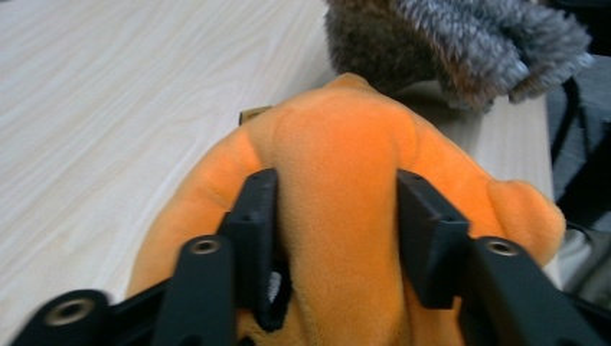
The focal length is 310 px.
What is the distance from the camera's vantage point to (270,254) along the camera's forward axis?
0.253 feet

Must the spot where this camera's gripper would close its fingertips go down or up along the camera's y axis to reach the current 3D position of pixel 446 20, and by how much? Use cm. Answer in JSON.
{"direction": "up", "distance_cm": 8.3}

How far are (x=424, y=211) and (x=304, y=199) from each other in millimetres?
33

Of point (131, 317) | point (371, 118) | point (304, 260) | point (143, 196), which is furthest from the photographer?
point (143, 196)

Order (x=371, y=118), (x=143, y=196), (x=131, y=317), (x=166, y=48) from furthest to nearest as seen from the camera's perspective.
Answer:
(x=166, y=48) > (x=143, y=196) > (x=371, y=118) > (x=131, y=317)

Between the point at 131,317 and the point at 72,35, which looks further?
the point at 72,35

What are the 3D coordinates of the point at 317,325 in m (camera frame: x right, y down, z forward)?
(0.003, 0.039, 0.080)

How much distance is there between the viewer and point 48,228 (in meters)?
0.17

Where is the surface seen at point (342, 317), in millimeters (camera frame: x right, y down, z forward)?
(9, 37, 80)

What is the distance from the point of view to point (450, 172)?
126mm

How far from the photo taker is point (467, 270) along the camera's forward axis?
0.229ft

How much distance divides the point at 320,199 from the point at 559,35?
15.0cm

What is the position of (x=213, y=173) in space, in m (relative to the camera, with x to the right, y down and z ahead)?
(-0.035, 0.000, 0.121)

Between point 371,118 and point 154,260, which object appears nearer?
point 154,260

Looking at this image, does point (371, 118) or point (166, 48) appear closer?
point (371, 118)

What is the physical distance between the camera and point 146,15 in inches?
11.67

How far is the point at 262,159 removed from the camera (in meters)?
0.12

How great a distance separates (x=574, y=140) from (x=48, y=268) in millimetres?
1317

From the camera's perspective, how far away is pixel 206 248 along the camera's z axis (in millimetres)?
68

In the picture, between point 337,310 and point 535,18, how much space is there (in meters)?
0.17

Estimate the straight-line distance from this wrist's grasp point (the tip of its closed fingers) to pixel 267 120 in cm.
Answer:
4.4

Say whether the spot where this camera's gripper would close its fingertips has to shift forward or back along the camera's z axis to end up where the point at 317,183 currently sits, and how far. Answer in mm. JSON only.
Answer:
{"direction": "back", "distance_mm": 19}

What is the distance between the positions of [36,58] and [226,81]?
0.16m

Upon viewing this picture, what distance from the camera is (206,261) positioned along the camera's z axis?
6.2cm

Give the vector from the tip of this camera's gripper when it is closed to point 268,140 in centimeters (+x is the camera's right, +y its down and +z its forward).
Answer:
(-2.4, -2.0, 0.9)

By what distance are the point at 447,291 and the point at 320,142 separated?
5.6 cm

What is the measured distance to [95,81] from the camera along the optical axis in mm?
242
